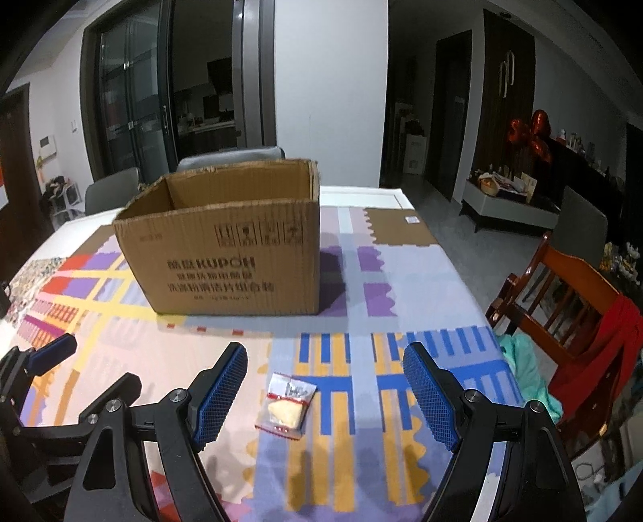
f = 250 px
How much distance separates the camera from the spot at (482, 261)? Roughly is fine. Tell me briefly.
1.6 meters, roughly.
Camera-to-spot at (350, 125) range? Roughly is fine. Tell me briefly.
1.1 meters or so.
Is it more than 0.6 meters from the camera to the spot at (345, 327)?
nope
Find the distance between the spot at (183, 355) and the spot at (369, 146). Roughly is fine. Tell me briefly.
It comes to 1.3 meters.
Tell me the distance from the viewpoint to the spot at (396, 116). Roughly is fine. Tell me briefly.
2.9 meters.
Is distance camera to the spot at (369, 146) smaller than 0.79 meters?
nope
